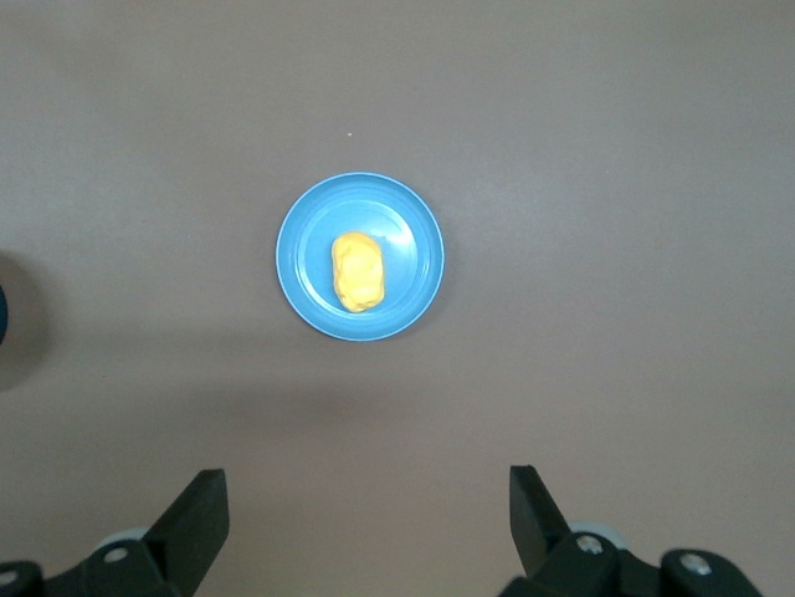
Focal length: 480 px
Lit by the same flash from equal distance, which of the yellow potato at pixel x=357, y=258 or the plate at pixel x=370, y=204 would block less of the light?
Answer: The yellow potato.
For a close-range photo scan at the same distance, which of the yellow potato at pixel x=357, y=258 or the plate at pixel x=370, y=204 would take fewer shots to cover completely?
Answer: The yellow potato.
